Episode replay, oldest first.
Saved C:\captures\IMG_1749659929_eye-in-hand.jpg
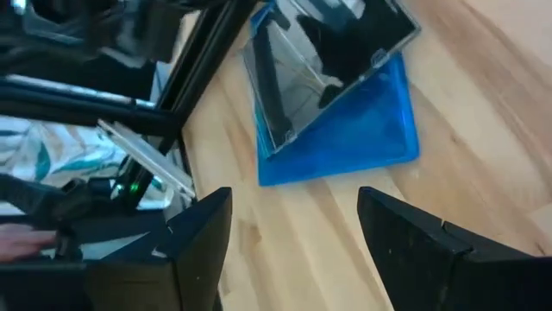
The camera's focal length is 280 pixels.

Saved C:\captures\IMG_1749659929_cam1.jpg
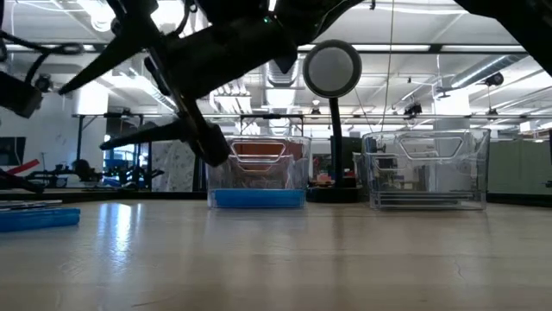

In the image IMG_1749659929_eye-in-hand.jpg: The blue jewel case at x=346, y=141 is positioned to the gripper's right.
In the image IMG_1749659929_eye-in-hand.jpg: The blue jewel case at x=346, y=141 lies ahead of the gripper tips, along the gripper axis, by 9 cm.
